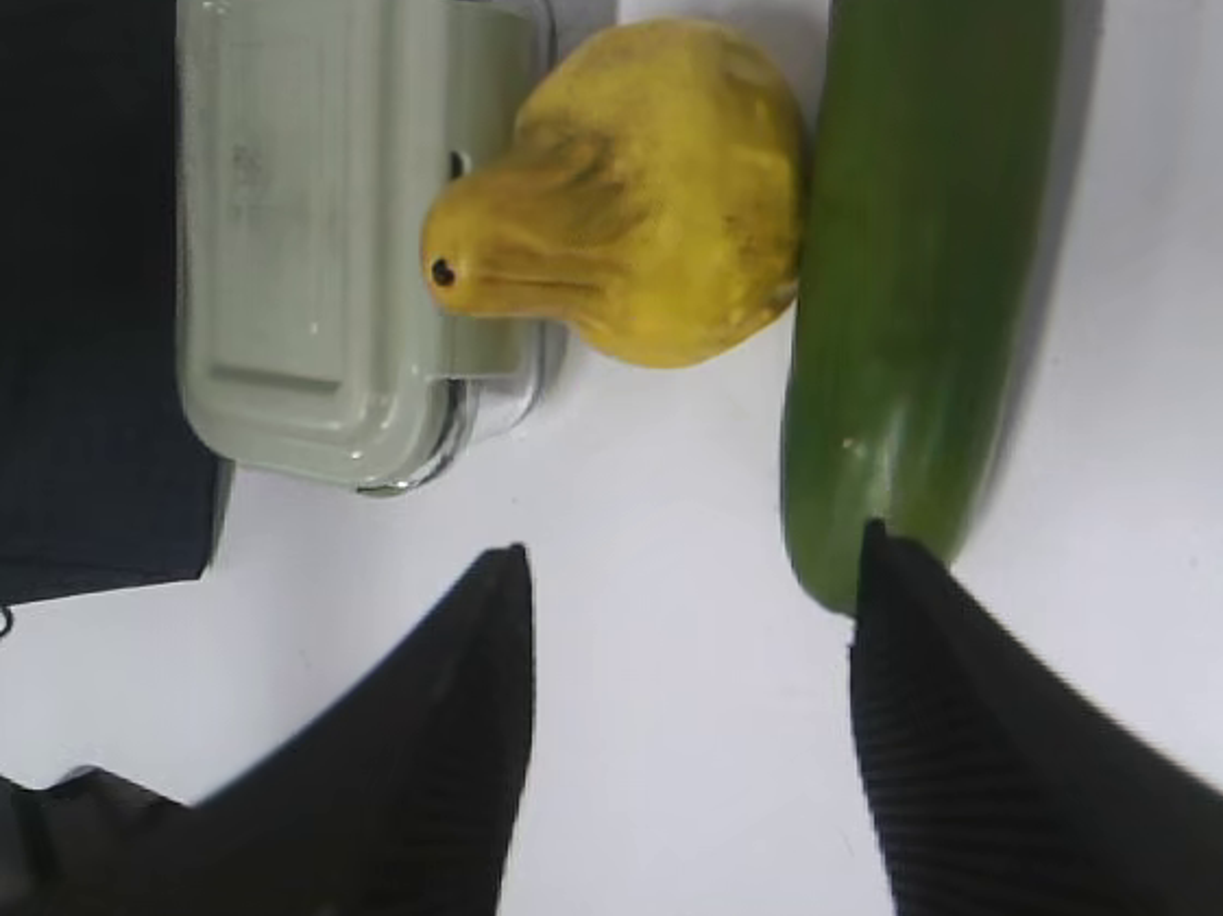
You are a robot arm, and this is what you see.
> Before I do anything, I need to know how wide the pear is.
About 6.0 centimetres
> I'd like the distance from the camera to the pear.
About 20.3 centimetres
